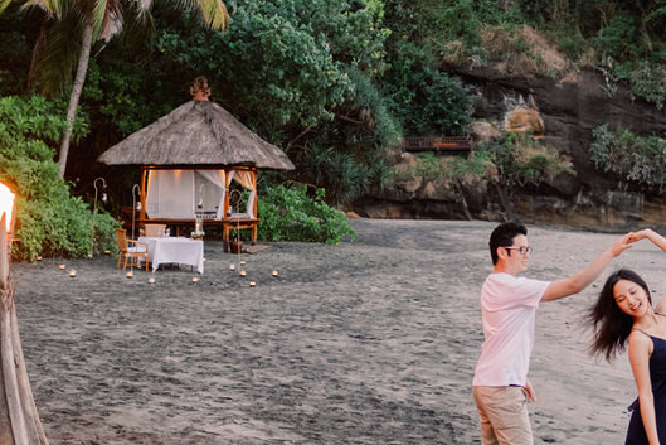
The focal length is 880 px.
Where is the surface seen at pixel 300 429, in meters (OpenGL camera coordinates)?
(-0.23, -1.42, -6.17)

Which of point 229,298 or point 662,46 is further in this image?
point 662,46

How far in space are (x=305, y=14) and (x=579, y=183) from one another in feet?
62.0

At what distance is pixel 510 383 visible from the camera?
407cm

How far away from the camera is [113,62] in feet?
67.5

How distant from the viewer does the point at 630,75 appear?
37.1 metres

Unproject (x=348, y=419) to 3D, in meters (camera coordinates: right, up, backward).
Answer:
(0.11, -1.42, -6.46)

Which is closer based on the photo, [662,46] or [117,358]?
[117,358]

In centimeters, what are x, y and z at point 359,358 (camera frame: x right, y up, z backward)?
(25, -130, -852)

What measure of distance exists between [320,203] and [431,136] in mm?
13180

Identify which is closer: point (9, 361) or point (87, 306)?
point (9, 361)

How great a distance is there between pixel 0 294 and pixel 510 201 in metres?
33.4

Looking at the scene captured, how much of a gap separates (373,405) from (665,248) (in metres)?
3.16

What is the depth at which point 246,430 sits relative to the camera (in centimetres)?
607

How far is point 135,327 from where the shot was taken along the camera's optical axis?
9732 mm

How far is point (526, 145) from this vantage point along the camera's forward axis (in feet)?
118

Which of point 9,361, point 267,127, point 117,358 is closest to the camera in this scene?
point 9,361

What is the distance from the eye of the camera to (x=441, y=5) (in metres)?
37.2

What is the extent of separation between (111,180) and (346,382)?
1525cm

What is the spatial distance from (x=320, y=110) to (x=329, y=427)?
15.8m

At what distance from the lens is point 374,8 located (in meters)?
25.4

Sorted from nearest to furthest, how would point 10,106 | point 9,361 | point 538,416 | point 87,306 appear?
point 9,361, point 538,416, point 87,306, point 10,106

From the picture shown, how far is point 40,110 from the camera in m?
16.7
